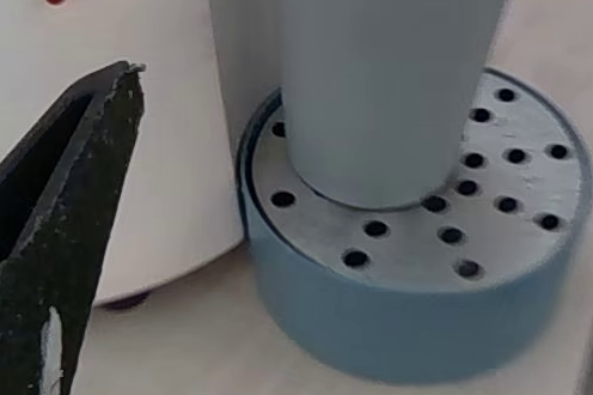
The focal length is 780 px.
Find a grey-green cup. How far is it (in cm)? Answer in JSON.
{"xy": [386, 4], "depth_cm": 21.3}
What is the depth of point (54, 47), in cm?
22.3
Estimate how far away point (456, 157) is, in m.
0.28
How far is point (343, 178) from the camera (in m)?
0.27
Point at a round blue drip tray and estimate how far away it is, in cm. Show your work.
Pixel: (415, 255)
Endpoints: (250, 249), (590, 212)
Size in pixels = √((590 - 250)² + (249 - 212)²) = 342 px
True size ≈ 12.0 cm
Depth = focal length × true size / size in pixels = 780 × 12.0 / 342 = 27.4 cm
